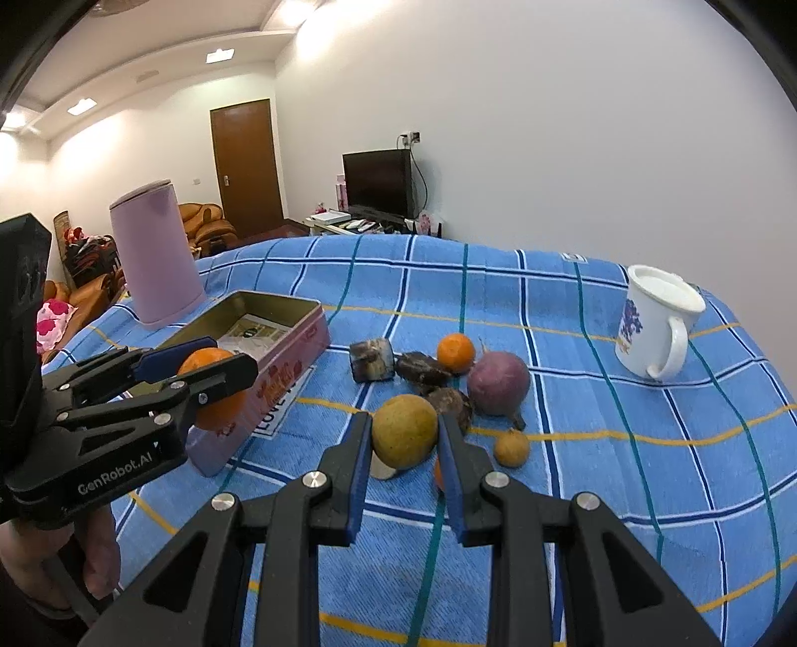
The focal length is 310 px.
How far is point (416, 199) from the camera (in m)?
1.784
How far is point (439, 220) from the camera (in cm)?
168.3
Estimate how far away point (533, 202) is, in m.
1.194
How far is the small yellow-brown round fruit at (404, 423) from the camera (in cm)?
11.6
